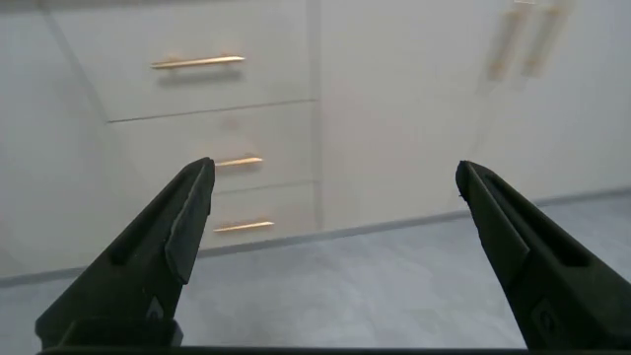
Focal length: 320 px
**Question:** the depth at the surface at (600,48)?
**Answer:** 71.4 centimetres

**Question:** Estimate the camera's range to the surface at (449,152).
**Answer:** 88.1 centimetres

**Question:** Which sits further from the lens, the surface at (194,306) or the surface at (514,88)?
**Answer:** the surface at (194,306)

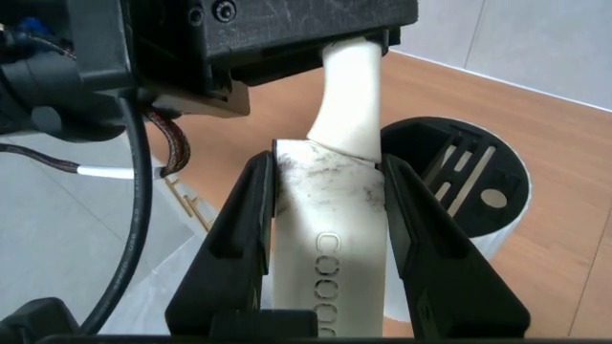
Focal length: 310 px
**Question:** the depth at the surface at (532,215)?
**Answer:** 44.5 centimetres

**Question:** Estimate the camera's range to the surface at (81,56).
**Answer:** 10.0 centimetres

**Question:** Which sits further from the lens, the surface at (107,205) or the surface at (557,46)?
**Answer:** the surface at (107,205)

